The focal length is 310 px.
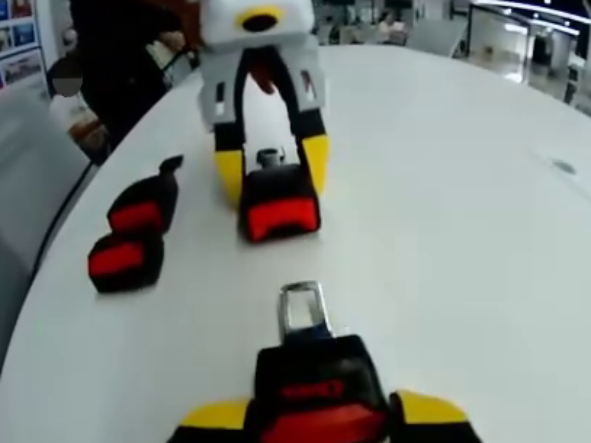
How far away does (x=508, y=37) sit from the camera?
3836mm

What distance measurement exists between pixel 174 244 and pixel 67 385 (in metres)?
0.128

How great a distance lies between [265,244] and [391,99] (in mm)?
402

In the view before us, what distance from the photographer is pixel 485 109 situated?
46.2cm

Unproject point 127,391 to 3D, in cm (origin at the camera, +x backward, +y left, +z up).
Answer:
(-12.6, 9.1, -8.5)

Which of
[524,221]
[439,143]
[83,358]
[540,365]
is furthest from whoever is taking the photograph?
[439,143]

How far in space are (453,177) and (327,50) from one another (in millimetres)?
1237

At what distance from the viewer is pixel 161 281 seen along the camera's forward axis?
0.188 metres

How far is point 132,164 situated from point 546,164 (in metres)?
0.535

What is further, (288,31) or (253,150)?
(253,150)

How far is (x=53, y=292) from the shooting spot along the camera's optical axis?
0.625 feet

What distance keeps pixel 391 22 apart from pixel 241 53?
5967 mm

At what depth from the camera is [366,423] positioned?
3.44 inches

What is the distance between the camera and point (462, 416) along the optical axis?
2.73 inches

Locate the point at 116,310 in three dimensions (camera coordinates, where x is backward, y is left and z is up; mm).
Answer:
(-171, 118, -54)

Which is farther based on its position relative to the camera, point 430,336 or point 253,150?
point 253,150

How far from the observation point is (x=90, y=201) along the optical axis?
0.305 m

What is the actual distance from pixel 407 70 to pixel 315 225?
0.773 m

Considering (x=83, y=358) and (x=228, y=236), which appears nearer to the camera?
(x=83, y=358)

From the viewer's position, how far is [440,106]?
45.4 cm

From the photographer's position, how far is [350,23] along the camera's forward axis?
489.0 centimetres

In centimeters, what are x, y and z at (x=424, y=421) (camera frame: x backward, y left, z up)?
(-7.1, -3.8, -5.8)

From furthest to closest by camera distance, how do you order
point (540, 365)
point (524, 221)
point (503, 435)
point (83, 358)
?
point (524, 221)
point (83, 358)
point (540, 365)
point (503, 435)
